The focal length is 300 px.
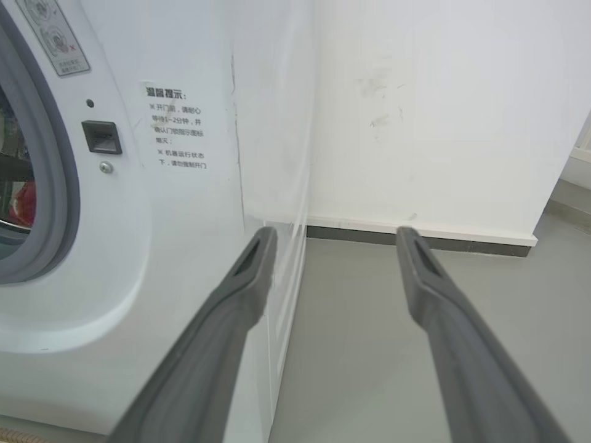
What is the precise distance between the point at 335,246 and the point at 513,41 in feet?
2.215

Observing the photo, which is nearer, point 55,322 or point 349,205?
point 55,322

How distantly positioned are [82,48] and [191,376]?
216mm

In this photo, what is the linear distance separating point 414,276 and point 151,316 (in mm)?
270

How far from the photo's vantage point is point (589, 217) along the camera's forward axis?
977mm

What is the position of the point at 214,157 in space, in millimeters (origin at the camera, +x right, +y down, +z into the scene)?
(-50, -40, 196)

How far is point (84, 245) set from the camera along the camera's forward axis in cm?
28.4

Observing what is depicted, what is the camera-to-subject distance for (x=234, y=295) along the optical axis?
0.273 ft

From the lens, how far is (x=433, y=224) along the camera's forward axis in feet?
2.813

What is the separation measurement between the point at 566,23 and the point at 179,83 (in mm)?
832

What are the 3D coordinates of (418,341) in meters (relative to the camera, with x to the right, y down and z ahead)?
(0.265, 0.260, 0.629)

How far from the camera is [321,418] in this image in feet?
1.666

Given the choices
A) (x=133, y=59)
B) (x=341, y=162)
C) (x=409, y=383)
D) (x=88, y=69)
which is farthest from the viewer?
(x=341, y=162)

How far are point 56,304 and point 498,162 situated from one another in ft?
2.985

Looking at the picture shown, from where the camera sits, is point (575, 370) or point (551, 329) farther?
point (551, 329)

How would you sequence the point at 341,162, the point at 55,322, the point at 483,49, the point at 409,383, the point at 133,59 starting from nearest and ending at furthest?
the point at 133,59
the point at 55,322
the point at 409,383
the point at 483,49
the point at 341,162

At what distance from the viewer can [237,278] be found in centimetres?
8.9

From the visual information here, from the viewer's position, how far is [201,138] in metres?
0.190

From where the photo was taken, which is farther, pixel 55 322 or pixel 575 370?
pixel 575 370

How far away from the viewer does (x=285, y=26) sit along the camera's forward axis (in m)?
0.298

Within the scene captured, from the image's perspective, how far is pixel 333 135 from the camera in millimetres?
791

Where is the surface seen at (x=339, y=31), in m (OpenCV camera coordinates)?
(0.098, -0.430, 0.666)

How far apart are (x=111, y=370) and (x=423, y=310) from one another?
385 millimetres
